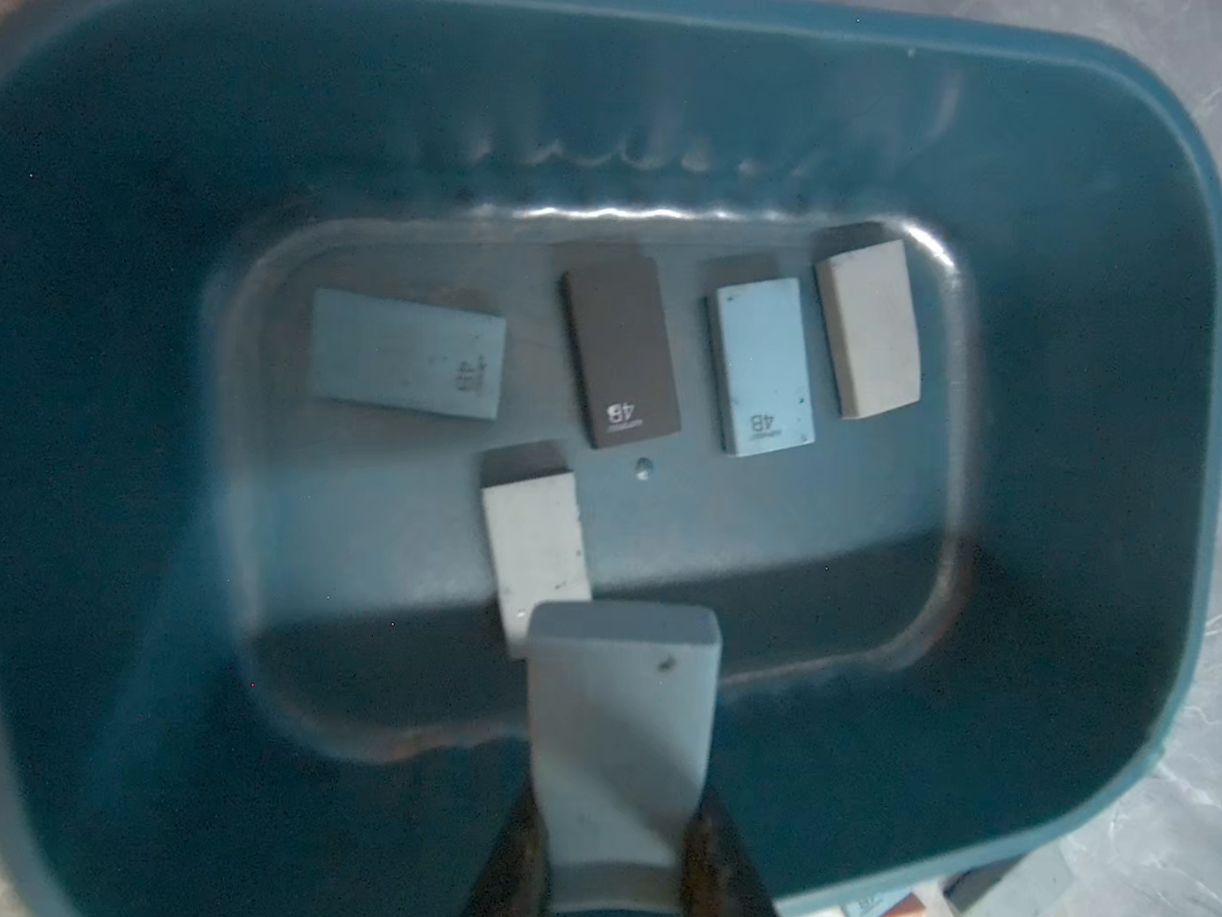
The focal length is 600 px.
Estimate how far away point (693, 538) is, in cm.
17.7
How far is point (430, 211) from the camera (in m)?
0.148
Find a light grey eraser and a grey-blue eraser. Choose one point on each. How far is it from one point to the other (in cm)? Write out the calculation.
Light grey eraser: at (535, 544), depth ≈ 15.6 cm
Grey-blue eraser: at (622, 718), depth ≈ 7.7 cm
Difference in the image plane ≈ 2.6 cm
Depth difference = 15.6 - 7.7 = 7.9 cm
Total distance = sqrt(difference in the image plane^2 + depth difference^2) = sqrt(2.6^2 + 7.9^2) = 8.3 cm
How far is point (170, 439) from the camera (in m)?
0.132
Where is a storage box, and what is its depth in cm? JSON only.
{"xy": [1170, 230], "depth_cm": 13.6}
